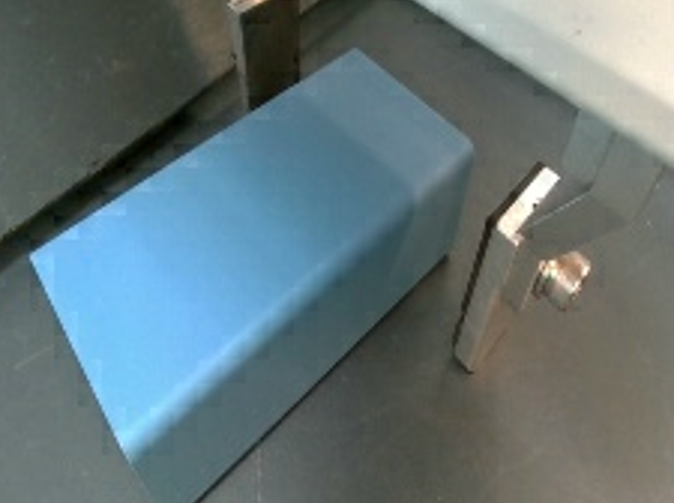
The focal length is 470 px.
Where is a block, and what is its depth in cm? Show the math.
Location: (208, 300)
Edges: (96, 393), (415, 98)
Apparent span = sqrt((415 - 96)^2 + (393 - 98)^2) = 434 px
True span: about 9.9 cm
Distance from the camera = focal length * true span / apparent span = 470 * 9.9 / 434 = 10.7 cm
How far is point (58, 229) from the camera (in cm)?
15.0
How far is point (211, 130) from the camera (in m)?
0.17
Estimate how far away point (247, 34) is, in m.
0.13
